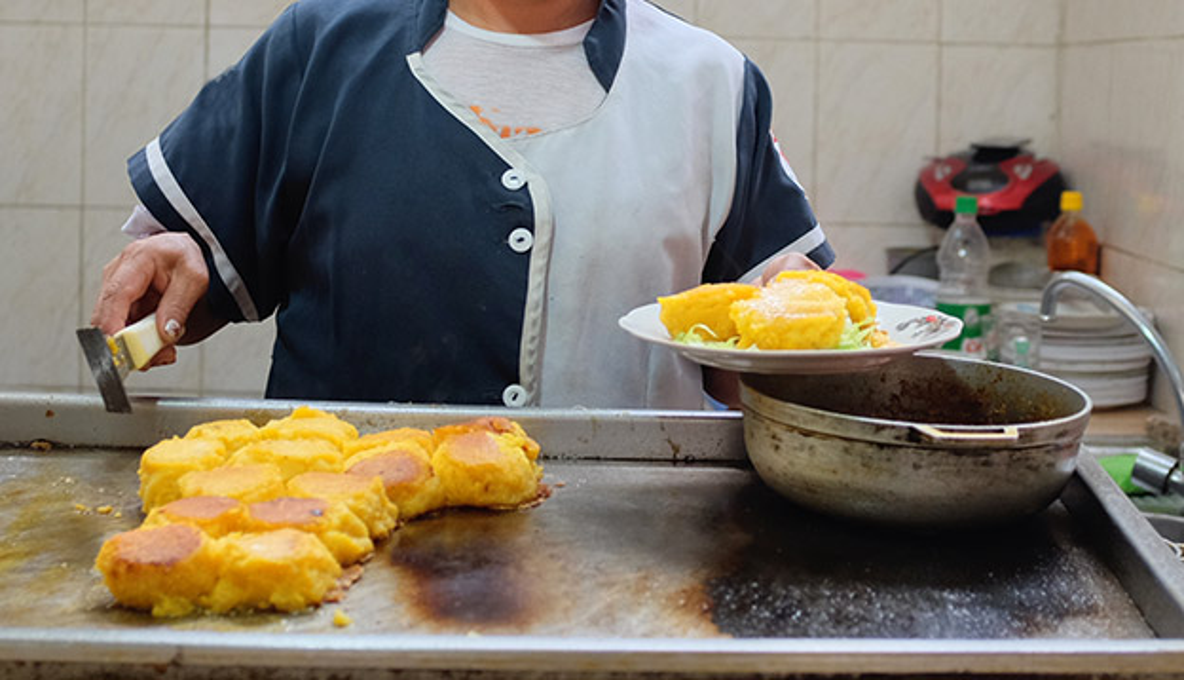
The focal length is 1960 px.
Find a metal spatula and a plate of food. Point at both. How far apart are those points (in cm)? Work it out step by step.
Metal spatula: pixel (118, 358), depth ≈ 160.0 cm
Plate of food: pixel (790, 325), depth ≈ 149.0 cm
Difference across the image ≈ 53.7 cm
Depth difference = 160.0 - 149.0 = 11.0 cm
Total distance = √(difference across the image² + depth difference²) = √(53.7² + 11.0²) = 54.8 cm
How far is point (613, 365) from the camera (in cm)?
185.9
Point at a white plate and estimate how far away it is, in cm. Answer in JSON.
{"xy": [888, 318], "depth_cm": 163.8}
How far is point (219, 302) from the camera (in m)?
1.889
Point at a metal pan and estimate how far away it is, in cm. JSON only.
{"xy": [917, 441], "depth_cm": 144.5}
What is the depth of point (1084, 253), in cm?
294.9
